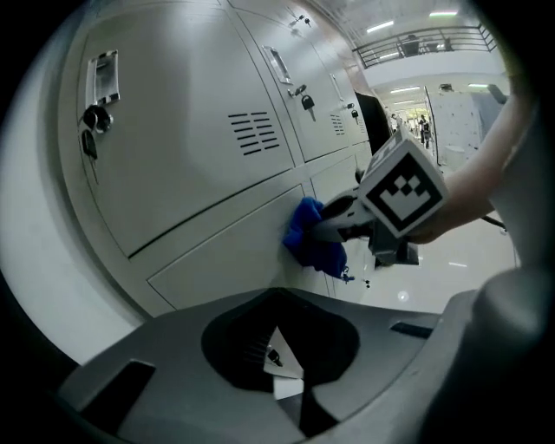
Operator: Is the camera more than 0.05 m away from the locker doors at (191, 138)? True or false?
Robot: True.
Operator: Given 0.2 m, is the spot at (334, 284) nearer the camera than that? True or false?
Robot: False.
Operator: Check whether the distance from the camera to the spot at (314, 281) exceeds 0.1 m. True or false?
Robot: True.
Operator: What's farther from the viewpoint: the spot at (225, 227) or the spot at (331, 170)?
Robot: spot at (331, 170)
Operator: Can you tell me whether the spot at (237, 150) or the spot at (269, 266) is closer to the camera?
Robot: spot at (237, 150)
